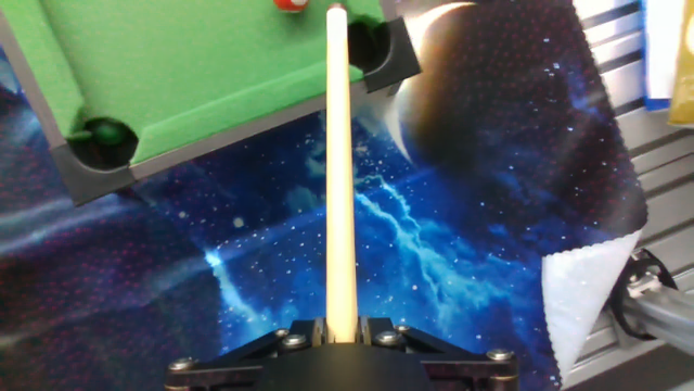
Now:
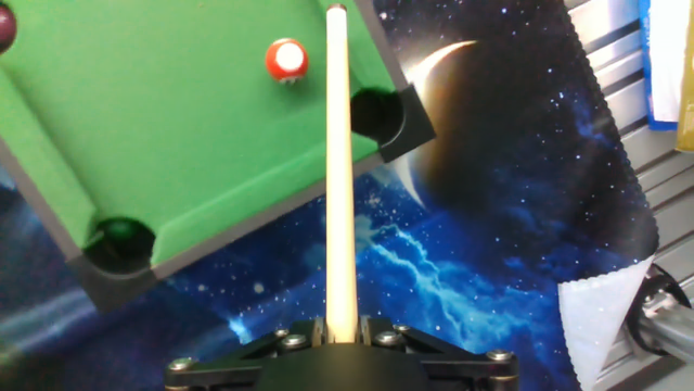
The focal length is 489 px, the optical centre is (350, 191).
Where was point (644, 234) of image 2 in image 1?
[634, 213]
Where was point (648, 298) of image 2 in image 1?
[634, 278]
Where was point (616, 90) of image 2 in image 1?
[612, 68]
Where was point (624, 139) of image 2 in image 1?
[618, 117]
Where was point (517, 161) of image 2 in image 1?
[508, 126]
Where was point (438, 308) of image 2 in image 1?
[417, 267]
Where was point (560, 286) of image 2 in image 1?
[543, 259]
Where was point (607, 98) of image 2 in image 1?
[603, 74]
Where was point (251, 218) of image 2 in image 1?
[231, 130]
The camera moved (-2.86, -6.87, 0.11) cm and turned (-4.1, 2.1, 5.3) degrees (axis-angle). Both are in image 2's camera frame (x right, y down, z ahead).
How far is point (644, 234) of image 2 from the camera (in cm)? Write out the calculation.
Match in image 1: (634, 213)
Lens distortion: small
Corrected for the turn = (634, 213) rotated by (4.1, -2.1, -5.3) degrees = (610, 153)
Shift in y = 153 - 234 = -81 px
Pixels from centre = 153 - 191 = -38 px
Depth = (focal length * move down - pixels from centre * move ahead) / shift = (489 * (-6.87) - (-38) * 0.11) / (-81) = (-3359.43 - (-4.18)) / (-81) = -3355.25 / (-81) = 41.4 cm
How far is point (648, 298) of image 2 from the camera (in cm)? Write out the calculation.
Match in image 1: (634, 278)
Lens distortion: small
Corrected for the turn = (634, 278) rotated by (4.1, -2.1, -5.3) degrees = (613, 216)
Shift in y = 216 - 298 = -82 px
Pixels from centre = 216 - 191 = 25 px
Depth = (focal length * move down - pixels from centre * move ahead) / shift = (489 * (-6.87) - 25 * 0.11) / (-82) = (-3359.43 - 2.75) / (-82) = -3362.18 / (-82) = 41.0 cm
